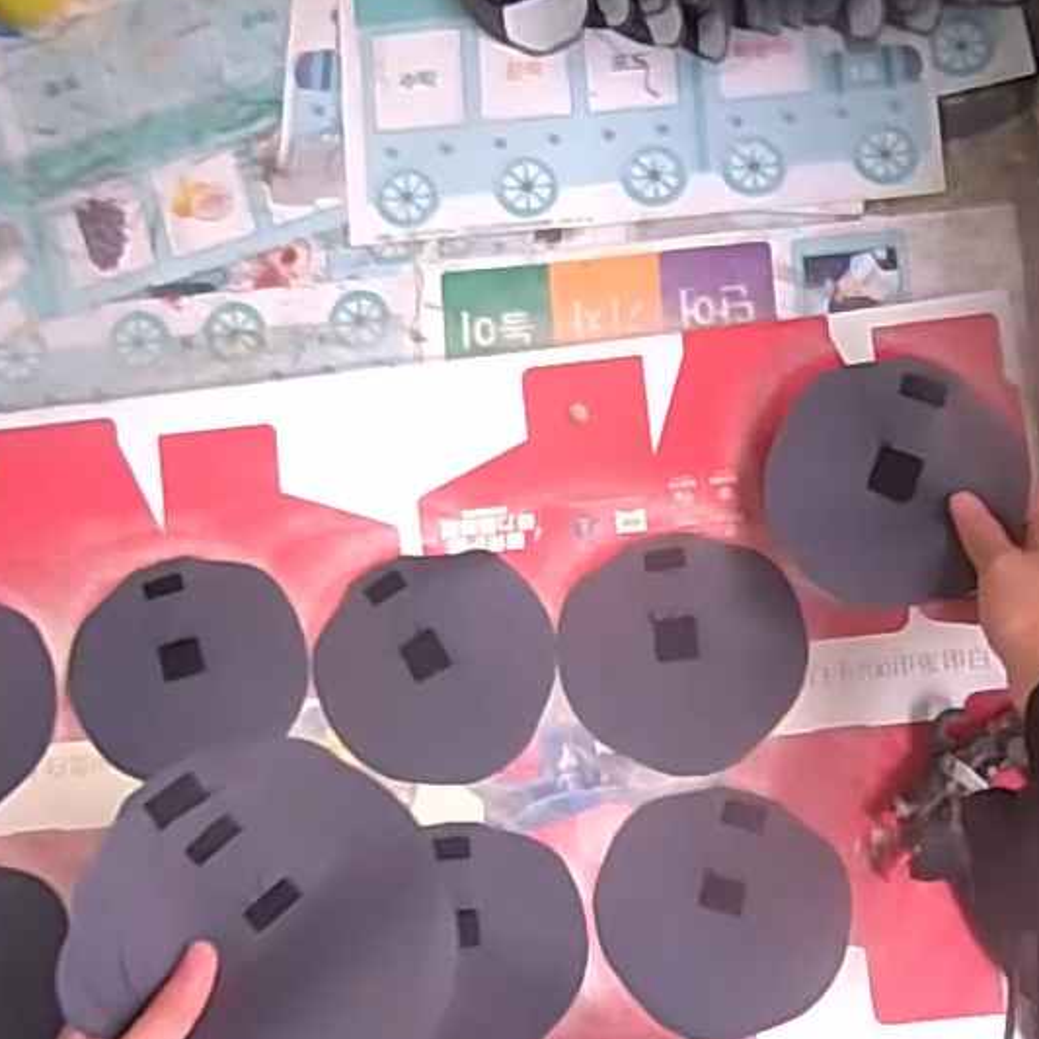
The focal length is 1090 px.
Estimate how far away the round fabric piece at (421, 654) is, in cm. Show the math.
Edges: (313, 665), (556, 665)
True size ≈ 15.1 cm
Apparent size = 556 − 313 = 243 px
Distance = focal length × true size ÷ apparent size = 1090 × 15.1 ÷ 243 = 67.7 cm
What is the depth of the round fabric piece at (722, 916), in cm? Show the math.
Edges: (722, 786), (722, 1038)
True size ≈ 15.7 cm
Apparent size = 1038 − 786 = 252 px
Distance = focal length × true size ÷ apparent size = 1090 × 15.7 ÷ 252 = 67.9 cm
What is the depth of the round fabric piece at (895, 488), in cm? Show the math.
Edges: (761, 488), (1031, 488)
True size ≈ 15.6 cm
Apparent size = 1031 − 761 = 270 px
Distance = focal length × true size ÷ apparent size = 1090 × 15.6 ÷ 270 = 63.0 cm
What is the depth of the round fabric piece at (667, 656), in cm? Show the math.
Edges: (558, 655), (808, 655)
True size ≈ 15.3 cm
Apparent size = 808 − 558 = 250 px
Distance = focal length × true size ÷ apparent size = 1090 × 15.3 ÷ 250 = 66.7 cm
